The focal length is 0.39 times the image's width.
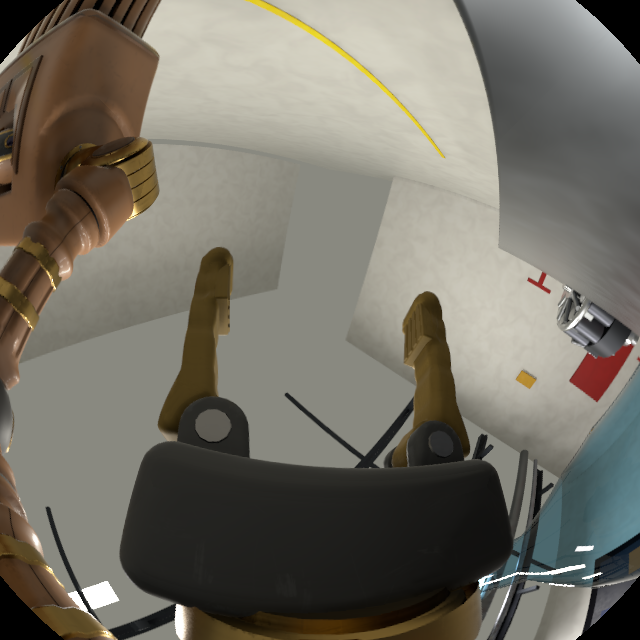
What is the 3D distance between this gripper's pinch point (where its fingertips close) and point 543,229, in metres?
0.24

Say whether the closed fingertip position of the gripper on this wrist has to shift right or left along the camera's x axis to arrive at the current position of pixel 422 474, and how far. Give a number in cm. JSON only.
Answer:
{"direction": "right", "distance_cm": 1.9}

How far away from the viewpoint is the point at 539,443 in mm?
4304

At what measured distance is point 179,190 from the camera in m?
5.75

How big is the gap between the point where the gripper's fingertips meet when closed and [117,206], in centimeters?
26.0

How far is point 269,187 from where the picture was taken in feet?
26.45

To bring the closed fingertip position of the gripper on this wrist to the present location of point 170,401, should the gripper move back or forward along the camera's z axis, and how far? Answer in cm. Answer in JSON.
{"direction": "back", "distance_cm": 7.9}

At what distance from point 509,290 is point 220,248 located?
6.23m

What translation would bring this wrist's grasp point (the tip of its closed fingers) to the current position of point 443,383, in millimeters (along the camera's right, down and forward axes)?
(45, 42, -50)

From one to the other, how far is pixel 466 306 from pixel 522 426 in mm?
3808

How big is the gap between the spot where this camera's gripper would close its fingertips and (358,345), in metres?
7.83

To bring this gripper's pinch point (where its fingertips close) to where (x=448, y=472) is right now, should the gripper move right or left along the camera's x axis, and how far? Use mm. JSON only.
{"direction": "right", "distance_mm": 26}

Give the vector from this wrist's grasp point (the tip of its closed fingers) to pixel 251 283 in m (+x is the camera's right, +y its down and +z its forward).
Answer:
(-2.823, -1.485, 9.690)

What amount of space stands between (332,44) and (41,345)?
9.26 metres

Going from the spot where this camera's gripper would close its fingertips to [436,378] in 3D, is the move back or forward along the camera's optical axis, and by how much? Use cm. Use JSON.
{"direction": "back", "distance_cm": 4.7}

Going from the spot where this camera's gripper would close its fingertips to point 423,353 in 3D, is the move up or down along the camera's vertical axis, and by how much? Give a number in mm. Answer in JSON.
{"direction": "down", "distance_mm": 33}

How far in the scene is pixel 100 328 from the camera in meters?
5.57

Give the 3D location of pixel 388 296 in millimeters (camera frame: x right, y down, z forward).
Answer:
(1914, -657, 6697)

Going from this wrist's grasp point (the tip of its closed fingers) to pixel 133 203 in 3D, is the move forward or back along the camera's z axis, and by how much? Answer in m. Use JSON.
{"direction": "forward", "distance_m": 0.087}

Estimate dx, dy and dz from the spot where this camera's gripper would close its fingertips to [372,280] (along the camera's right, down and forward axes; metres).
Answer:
(1.501, -1.115, 6.770)
